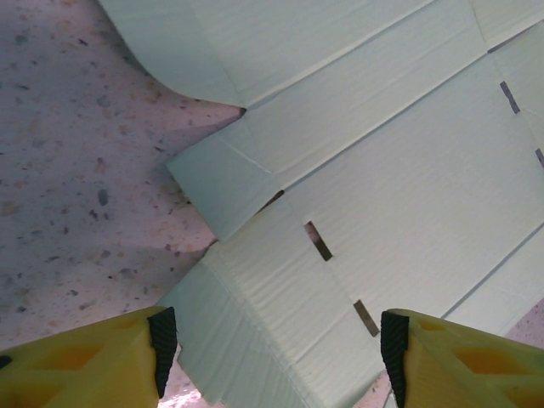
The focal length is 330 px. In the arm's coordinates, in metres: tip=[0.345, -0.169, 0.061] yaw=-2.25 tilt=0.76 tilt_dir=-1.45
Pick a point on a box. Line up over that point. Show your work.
Box: pixel (382, 170)
Spot straight below the gripper: (212, 293)
Gap right in the picture ≈ 0.088 m
Gap up in the picture ≈ 0.055 m
Picture right, in the arm's axes = (cos(yaw), sin(yaw)) = (cos(-2.25), sin(-2.25)) = (-0.628, -0.778)
Picture up, in the arm's axes = (-sin(yaw), cos(yaw)) = (0.778, -0.628)
Move = gap right * picture right + gap up * picture up = 0.088 * (-0.628, -0.778) + 0.055 * (0.778, -0.628) = (-0.012, -0.103) m
Target = tip + move = (0.345, -0.169) + (-0.012, -0.103) = (0.333, -0.272) m
Distance to move = sqrt((-0.012)^2 + (-0.103)^2) = 0.104 m
Lined up to begin with (within 0.02 m)? 0.104 >= 0.02, so no
